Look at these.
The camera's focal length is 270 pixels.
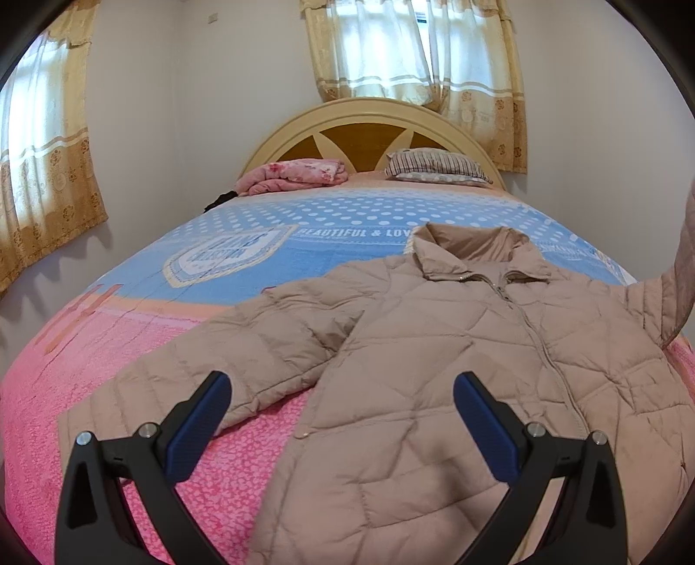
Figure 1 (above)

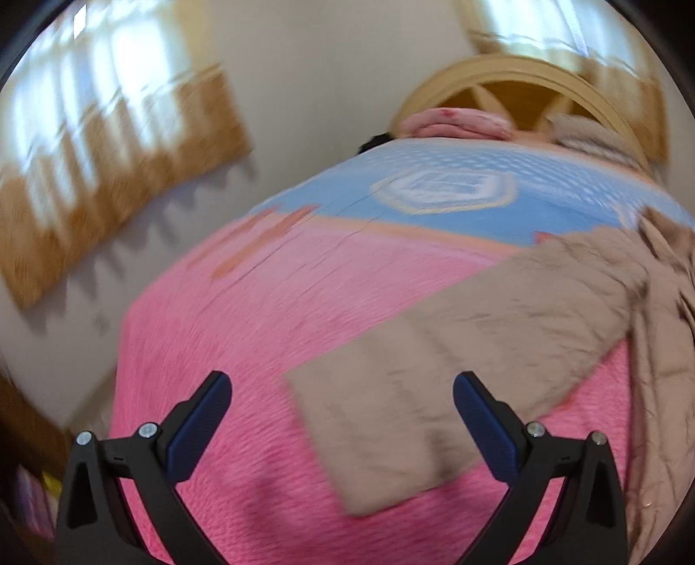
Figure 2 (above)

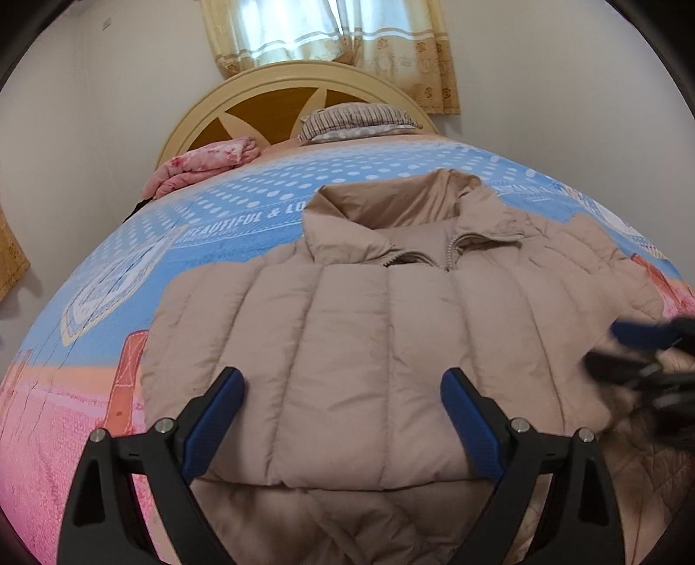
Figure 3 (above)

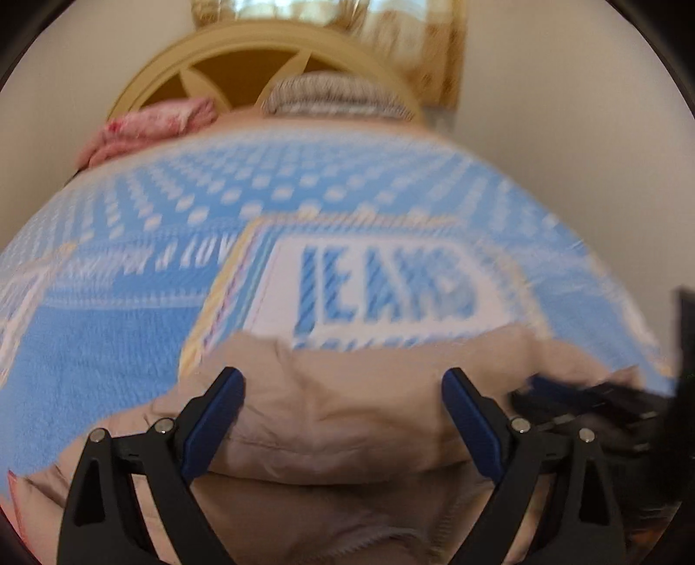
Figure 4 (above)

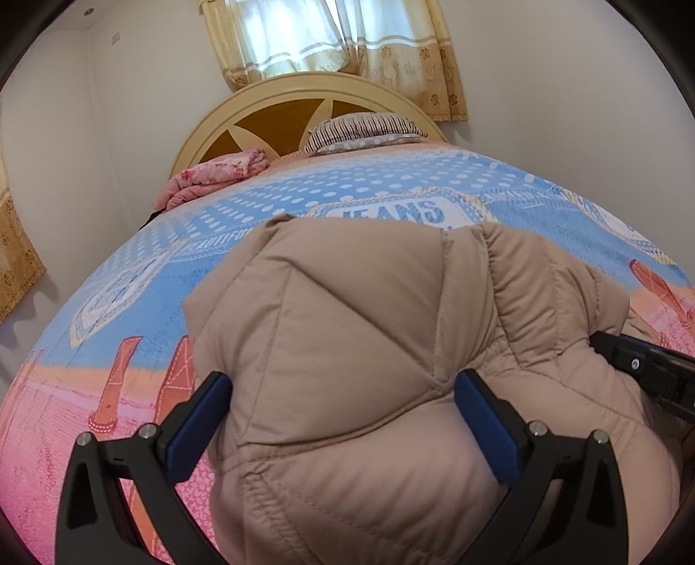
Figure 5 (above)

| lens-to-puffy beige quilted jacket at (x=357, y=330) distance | 0.12 meters |
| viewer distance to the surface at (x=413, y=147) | 1.02 meters |
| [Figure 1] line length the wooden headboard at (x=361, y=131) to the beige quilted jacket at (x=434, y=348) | 1.70 meters |
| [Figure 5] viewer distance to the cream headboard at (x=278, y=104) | 1.27 meters |
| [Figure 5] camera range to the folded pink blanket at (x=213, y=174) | 1.03 meters |
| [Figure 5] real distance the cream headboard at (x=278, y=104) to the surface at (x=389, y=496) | 1.75 meters |
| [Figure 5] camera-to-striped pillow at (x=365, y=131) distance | 1.18 meters |
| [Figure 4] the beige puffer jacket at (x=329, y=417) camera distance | 0.11 meters |
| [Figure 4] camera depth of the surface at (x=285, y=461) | 0.10 meters |
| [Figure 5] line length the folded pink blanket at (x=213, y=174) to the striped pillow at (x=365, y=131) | 0.78 meters |
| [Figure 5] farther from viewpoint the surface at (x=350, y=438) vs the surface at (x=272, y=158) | the surface at (x=272, y=158) |
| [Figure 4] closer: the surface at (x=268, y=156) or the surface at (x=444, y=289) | the surface at (x=444, y=289) |
